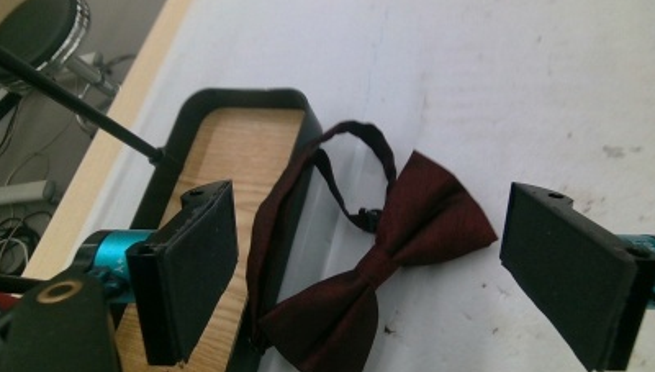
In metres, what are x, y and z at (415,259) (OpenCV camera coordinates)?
(0.042, 0.036, 0.171)

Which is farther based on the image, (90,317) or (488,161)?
(488,161)

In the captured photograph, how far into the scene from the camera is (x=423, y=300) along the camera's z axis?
0.180 meters

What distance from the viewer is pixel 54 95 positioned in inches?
6.74

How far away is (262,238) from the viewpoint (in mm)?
174

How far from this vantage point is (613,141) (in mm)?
180

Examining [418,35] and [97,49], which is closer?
[418,35]

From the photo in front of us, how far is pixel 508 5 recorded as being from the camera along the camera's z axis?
0.764 feet

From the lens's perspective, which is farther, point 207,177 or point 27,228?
point 27,228

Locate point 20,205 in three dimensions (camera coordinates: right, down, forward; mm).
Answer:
(-1129, 73, 1319)

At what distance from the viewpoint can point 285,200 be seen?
18.2 cm

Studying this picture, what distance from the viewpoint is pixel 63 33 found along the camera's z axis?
89.3 cm

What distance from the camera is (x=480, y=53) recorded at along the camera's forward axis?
0.740ft

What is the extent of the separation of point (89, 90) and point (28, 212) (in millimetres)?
495

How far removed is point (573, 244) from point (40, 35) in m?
1.208

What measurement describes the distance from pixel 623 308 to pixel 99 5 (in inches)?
88.38

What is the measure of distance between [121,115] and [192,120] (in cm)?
12.8
